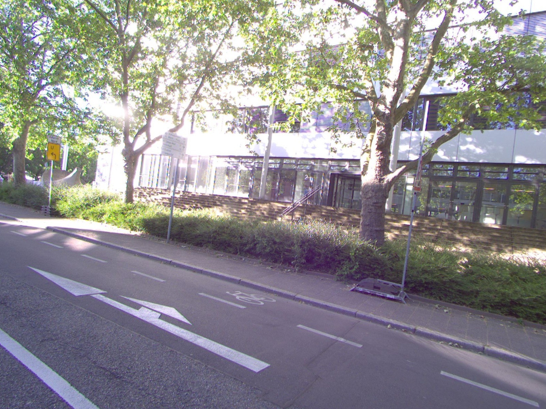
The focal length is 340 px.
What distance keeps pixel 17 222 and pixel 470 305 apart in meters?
15.0

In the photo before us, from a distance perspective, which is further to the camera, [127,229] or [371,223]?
[127,229]

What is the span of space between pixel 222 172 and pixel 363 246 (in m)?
21.5

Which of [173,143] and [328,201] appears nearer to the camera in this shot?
[173,143]

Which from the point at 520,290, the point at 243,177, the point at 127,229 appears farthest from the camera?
the point at 243,177

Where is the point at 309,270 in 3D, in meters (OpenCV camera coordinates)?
(0.95, 1.67, 8.77)

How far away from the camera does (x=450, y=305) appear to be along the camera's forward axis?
7.01 metres

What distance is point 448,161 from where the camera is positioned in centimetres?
1890

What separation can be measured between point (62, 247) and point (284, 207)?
11714 mm

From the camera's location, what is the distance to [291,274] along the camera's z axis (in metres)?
8.59

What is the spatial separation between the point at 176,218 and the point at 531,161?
17.3 metres

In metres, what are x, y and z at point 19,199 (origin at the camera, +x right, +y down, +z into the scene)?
(-13.04, -0.23, 17.18)

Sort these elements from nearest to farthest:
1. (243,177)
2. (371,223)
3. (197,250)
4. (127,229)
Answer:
1. (371,223)
2. (197,250)
3. (127,229)
4. (243,177)

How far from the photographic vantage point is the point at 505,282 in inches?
282

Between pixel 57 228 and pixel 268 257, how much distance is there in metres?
7.89

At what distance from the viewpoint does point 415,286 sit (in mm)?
7484

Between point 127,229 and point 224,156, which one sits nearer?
point 127,229

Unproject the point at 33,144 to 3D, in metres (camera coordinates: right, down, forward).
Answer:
(-14.67, -3.52, 20.56)

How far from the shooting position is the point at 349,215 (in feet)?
54.8

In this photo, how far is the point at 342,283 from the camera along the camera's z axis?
8.08 meters

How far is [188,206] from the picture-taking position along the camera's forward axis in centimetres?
2064

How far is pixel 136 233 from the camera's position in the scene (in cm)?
1239

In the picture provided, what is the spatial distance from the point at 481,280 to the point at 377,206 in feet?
9.18
